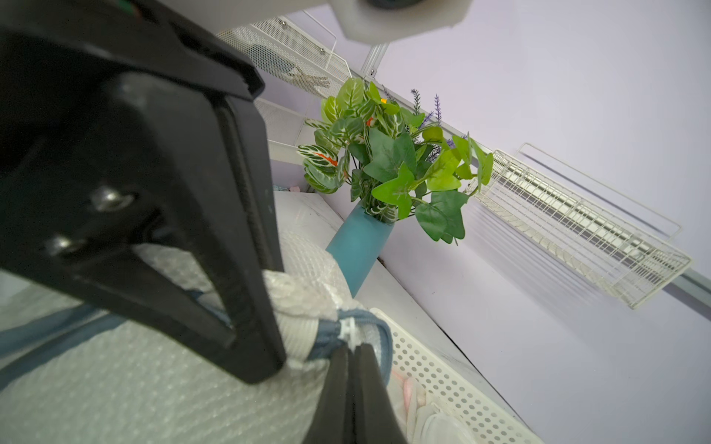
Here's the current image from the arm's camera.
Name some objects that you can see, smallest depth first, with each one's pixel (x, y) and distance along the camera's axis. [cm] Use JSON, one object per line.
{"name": "green artificial plant", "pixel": [399, 165], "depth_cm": 29.5}
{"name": "teal vase", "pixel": [359, 242], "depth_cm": 41.2}
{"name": "white perforated plastic basket", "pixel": [489, 423], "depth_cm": 41.4}
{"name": "white wire basket", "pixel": [629, 263], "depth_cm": 42.3}

